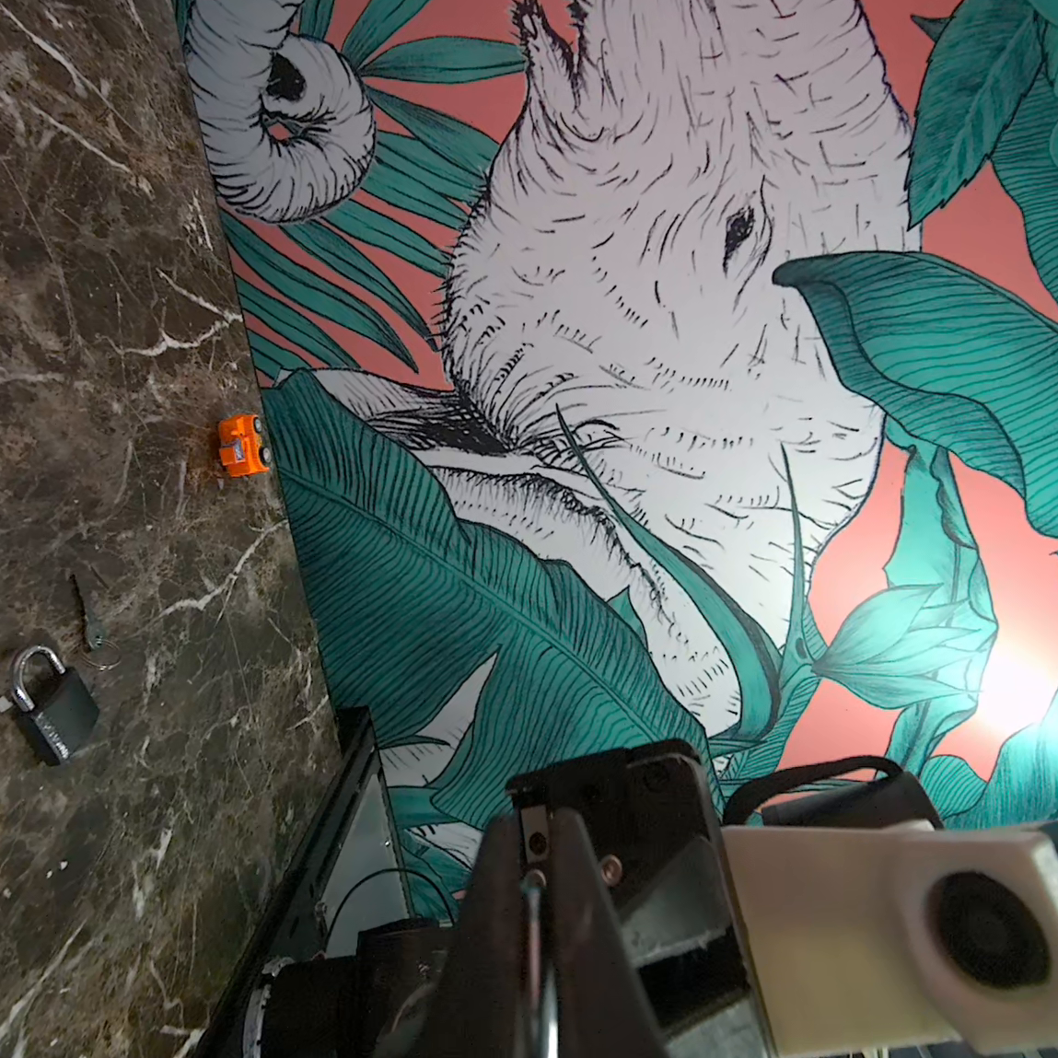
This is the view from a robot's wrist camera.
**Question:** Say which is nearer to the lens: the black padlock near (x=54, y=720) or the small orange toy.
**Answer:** black padlock

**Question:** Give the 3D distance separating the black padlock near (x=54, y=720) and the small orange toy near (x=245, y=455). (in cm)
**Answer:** 23.0

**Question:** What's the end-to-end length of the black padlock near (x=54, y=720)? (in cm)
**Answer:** 5.0

